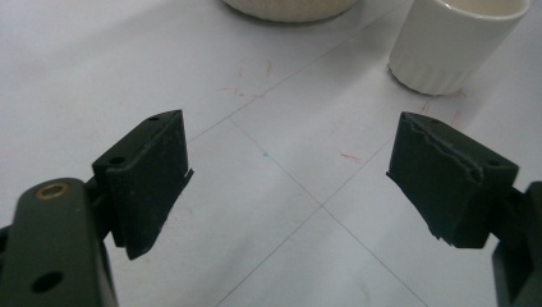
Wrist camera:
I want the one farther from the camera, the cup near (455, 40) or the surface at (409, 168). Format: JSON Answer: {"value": "cup near (455, 40)"}
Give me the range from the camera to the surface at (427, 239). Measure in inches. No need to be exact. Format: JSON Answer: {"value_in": 6}
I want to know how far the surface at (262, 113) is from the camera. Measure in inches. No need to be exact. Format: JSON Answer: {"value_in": 8}
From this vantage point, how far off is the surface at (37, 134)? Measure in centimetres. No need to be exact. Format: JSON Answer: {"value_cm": 19}
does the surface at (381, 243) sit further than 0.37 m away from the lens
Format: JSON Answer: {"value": false}
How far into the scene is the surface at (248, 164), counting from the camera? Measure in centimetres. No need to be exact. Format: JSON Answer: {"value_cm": 18}
